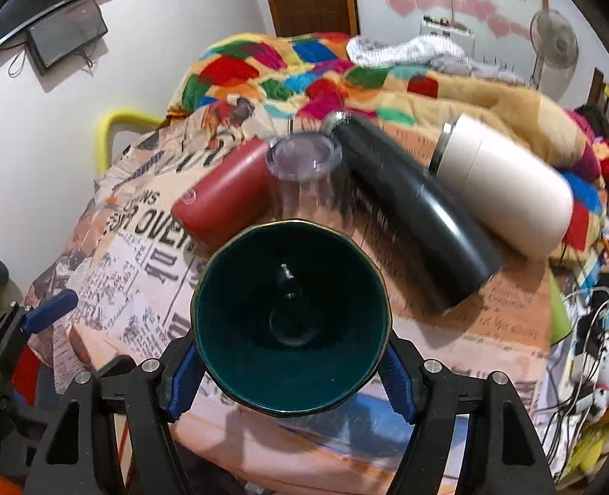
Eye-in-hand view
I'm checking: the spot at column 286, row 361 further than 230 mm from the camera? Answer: no
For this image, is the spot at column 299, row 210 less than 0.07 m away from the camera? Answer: no
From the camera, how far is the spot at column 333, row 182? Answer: about 16.4 cm
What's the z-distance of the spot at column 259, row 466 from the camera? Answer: about 13.1 cm
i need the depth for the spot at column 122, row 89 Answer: about 87.4 cm
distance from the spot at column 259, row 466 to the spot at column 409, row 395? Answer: about 14.7 cm
